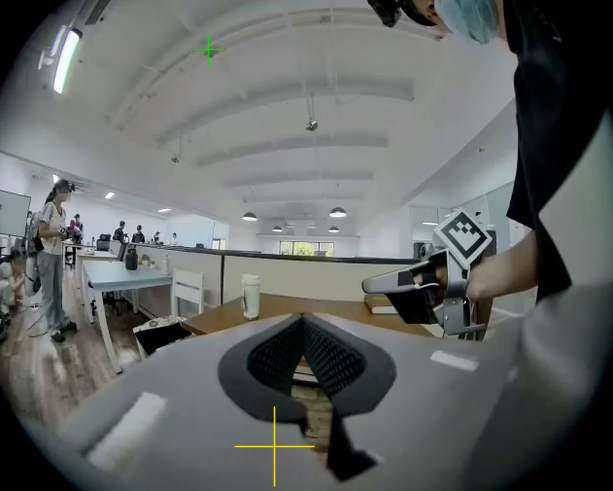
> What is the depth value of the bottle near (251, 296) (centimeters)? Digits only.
59
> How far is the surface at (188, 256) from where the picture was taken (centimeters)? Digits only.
115
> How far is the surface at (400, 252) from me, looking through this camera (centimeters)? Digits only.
342
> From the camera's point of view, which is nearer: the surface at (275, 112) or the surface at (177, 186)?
surface at (275, 112)
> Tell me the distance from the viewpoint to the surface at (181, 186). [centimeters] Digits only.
326
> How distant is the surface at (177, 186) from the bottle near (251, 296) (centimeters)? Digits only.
465
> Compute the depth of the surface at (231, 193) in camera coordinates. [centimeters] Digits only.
535
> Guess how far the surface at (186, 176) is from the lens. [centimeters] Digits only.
333
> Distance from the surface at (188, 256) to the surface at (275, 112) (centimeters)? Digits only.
301
